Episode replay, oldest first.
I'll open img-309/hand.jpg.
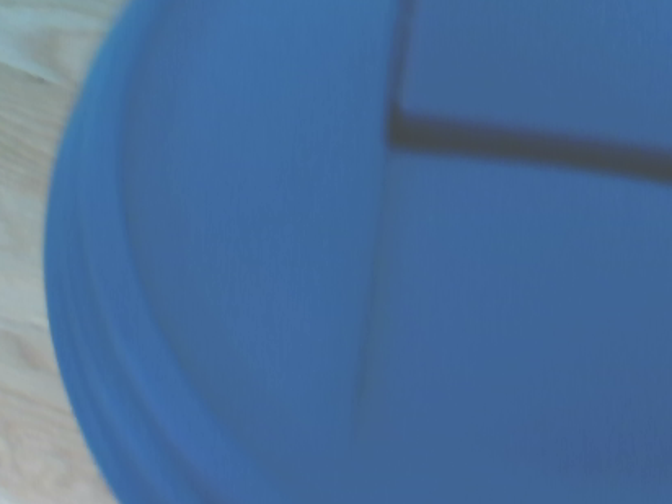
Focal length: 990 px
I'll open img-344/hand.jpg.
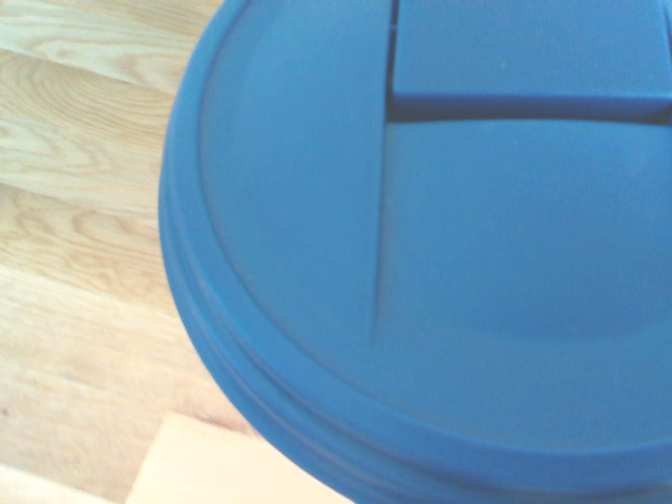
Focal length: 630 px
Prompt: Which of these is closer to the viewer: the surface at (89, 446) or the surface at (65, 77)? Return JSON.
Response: {"answer": "surface at (89, 446)"}

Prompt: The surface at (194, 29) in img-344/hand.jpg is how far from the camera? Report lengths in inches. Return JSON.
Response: {"answer_in": 17.9}

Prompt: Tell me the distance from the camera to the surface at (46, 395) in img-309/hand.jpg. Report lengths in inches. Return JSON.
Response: {"answer_in": 12.4}

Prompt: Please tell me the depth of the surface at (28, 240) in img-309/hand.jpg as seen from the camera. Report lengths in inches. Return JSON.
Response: {"answer_in": 13.5}

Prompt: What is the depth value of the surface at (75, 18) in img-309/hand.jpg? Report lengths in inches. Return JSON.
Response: {"answer_in": 15.4}

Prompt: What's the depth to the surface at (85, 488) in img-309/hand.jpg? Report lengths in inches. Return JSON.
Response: {"answer_in": 11.9}

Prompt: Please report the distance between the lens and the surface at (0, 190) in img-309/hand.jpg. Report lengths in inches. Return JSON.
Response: {"answer_in": 13.8}

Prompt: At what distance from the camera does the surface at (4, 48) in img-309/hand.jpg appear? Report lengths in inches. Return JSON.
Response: {"answer_in": 15.0}

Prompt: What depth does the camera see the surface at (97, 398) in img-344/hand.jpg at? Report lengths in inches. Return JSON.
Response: {"answer_in": 13.1}

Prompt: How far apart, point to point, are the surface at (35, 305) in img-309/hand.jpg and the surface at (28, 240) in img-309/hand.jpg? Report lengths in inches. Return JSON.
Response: {"answer_in": 1.0}

